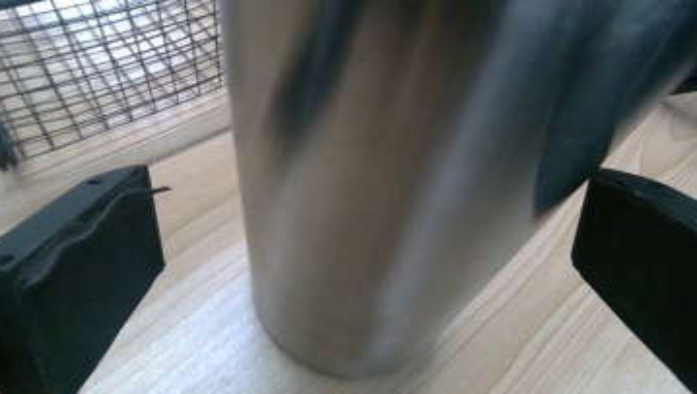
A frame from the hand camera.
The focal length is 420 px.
depth reading for the tumbler at column 414, row 148 = 7 centimetres.
nearer item, the spot at column 334, row 156 vs the spot at column 663, row 136 = The spot at column 334, row 156.
real distance the spot at column 490, row 158 to the spot at column 474, row 255 = 3 centimetres.
direct distance the spot at column 686, row 177–the tumbler at column 414, row 148 = 28 centimetres.
the spot at column 474, row 255 depth value = 10 centimetres.
d(the spot at column 154, row 313, the spot at column 253, row 105) = 13 centimetres.
the spot at column 490, row 158 distance to camera = 7 centimetres.
lens-to-spot at column 253, row 105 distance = 8 centimetres.
